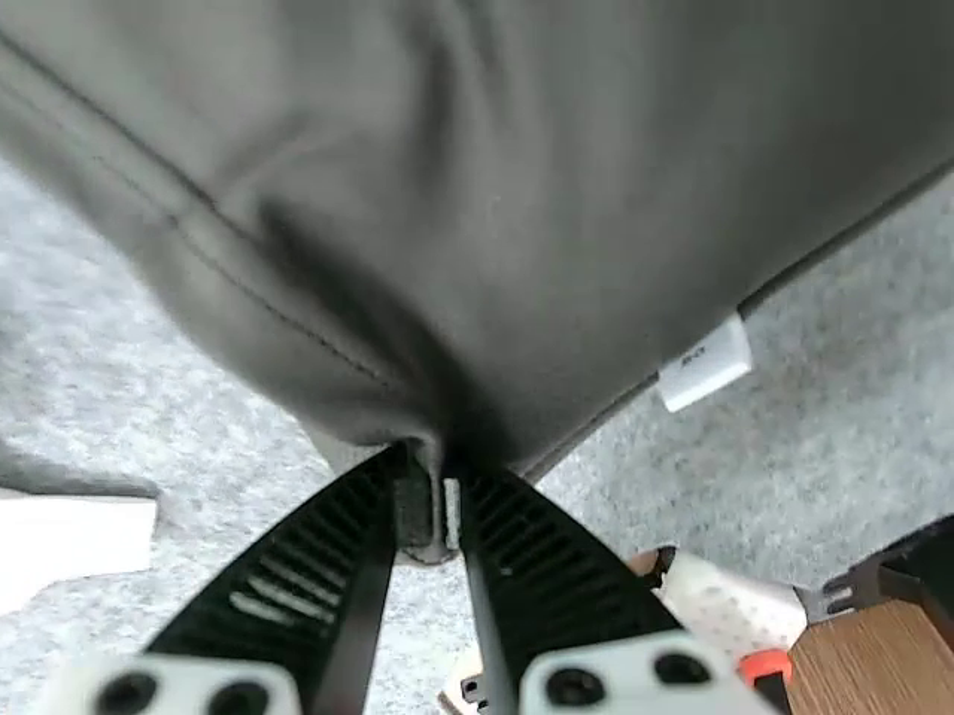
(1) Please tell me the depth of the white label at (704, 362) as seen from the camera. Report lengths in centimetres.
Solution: 17.8 centimetres
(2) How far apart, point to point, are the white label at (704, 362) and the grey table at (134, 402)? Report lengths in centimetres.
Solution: 14.7 centimetres
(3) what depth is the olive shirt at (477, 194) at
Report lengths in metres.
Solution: 0.151 metres
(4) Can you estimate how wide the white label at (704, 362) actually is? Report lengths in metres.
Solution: 0.013 metres
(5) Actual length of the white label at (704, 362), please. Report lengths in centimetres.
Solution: 2.6 centimetres
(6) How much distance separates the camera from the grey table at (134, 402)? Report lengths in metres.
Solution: 0.172 metres
